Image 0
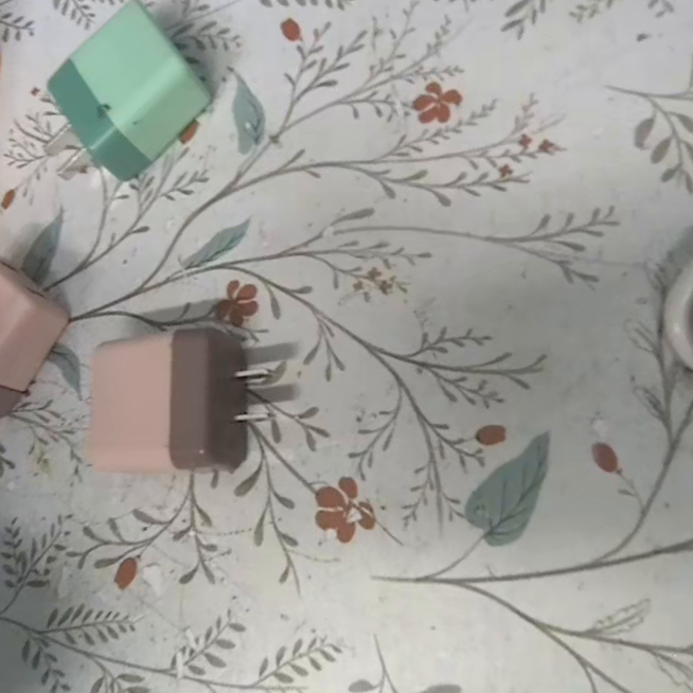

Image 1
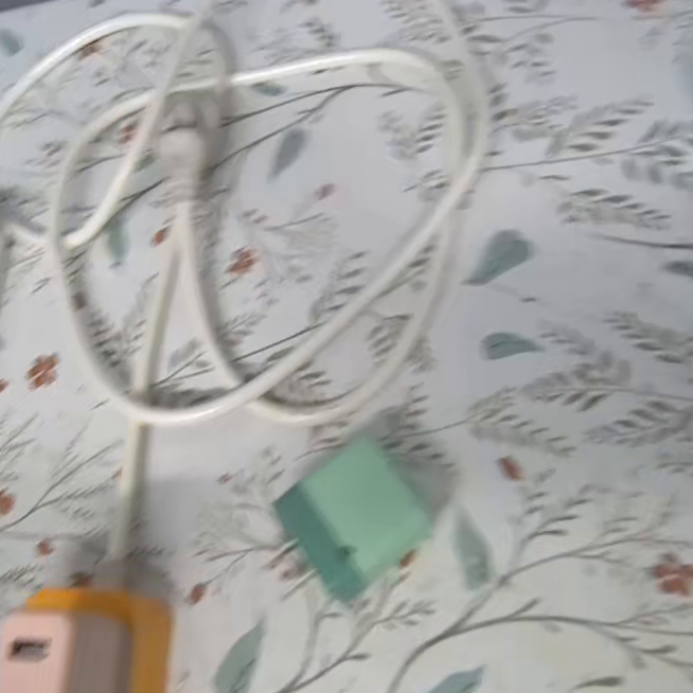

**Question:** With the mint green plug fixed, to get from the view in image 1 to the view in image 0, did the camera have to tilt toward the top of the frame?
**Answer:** No.

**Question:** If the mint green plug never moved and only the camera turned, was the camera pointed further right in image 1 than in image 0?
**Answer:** No.

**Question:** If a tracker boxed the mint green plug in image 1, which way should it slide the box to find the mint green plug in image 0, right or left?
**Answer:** Left.

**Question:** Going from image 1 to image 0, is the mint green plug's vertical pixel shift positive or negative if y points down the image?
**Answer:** Negative.

